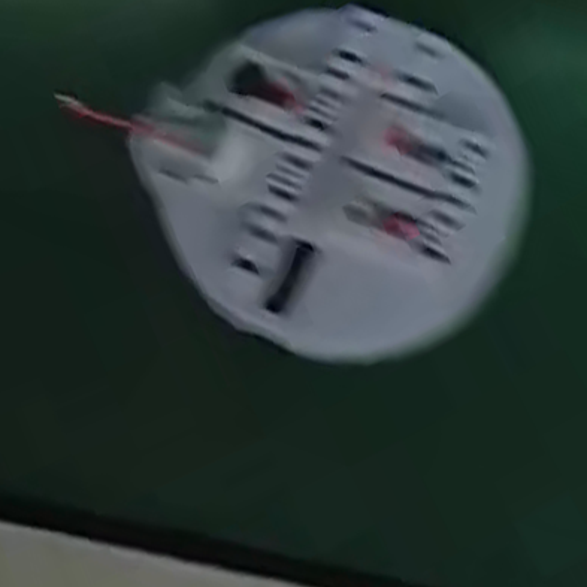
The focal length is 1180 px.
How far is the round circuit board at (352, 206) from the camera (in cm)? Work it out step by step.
Edges: (131, 163), (531, 163)
True size ≈ 11.4 cm
Size in the image = 531 − 131 = 400 px
Distance from the camera = focal length × true size / size in the image = 1180 × 11.4 / 400 = 33.6 cm
